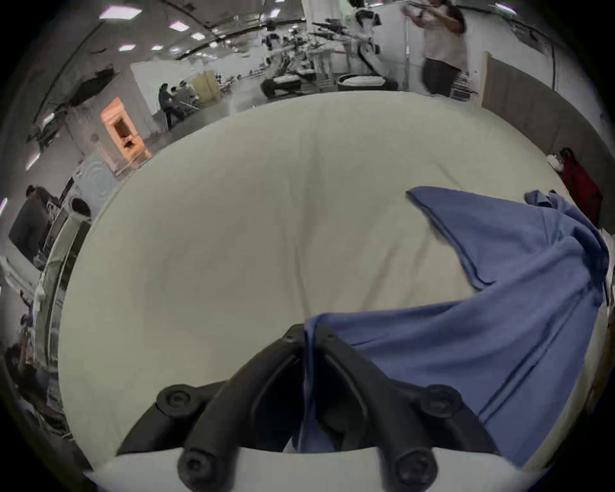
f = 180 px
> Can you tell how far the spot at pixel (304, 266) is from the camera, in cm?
14.2
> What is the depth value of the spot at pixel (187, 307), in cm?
13.7
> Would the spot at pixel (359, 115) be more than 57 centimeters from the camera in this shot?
no
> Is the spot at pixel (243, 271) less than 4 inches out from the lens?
no
